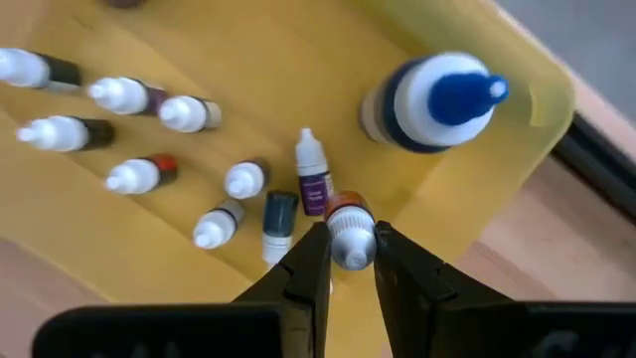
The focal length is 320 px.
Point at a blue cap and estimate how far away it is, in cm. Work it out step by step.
Pixel: (437, 99)
Edges: (465, 72), (470, 120)
Size in pixels = sqrt((470 - 465)^2 + (120 - 72)^2) = 48 px
True size: about 1.2 cm
Depth = focal length * true size / size in pixels = 320 * 1.2 / 48 = 8.0 cm
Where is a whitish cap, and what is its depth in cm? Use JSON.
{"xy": [350, 244], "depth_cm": 9.3}
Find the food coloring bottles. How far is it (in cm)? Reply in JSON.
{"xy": [182, 114], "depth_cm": 14.8}
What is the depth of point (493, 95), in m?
0.07
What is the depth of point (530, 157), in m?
0.13
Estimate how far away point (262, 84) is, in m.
0.19
